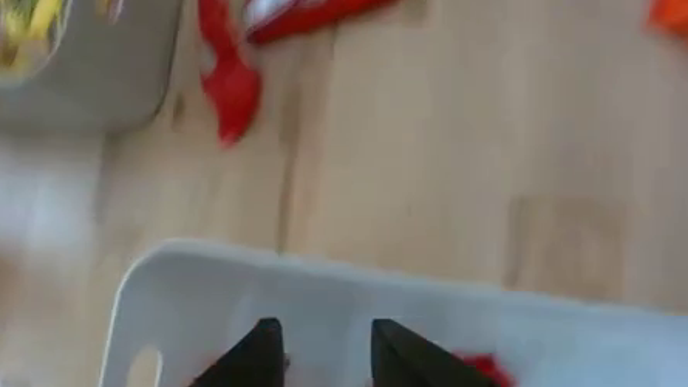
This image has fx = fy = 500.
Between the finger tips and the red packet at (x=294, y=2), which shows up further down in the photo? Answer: The finger tips
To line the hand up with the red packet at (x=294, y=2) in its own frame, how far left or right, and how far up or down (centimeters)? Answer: Left 0.5 cm and up 8.6 cm
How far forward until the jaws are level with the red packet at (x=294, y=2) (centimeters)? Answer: 17.1 cm
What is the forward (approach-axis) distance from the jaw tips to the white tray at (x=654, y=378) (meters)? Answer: 0.063 m
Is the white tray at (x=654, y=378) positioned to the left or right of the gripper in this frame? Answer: Right
